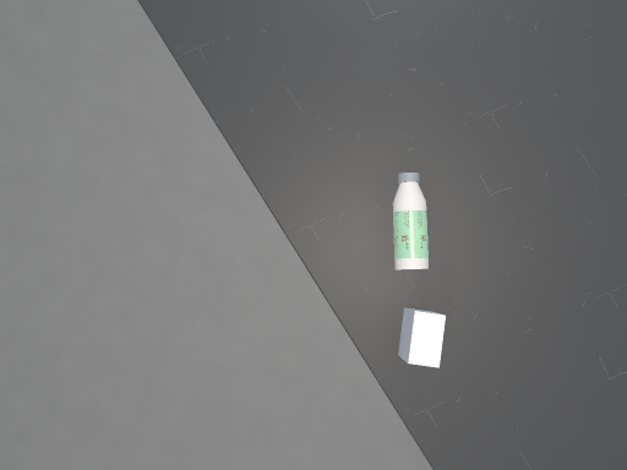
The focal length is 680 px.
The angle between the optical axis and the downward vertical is 4 deg.
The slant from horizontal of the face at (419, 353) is 0 deg.
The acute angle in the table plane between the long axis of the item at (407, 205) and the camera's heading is 0 deg.
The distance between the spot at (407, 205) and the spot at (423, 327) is 17.2 cm.
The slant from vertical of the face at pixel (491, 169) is 90 deg.
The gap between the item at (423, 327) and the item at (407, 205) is 5.4 cm.
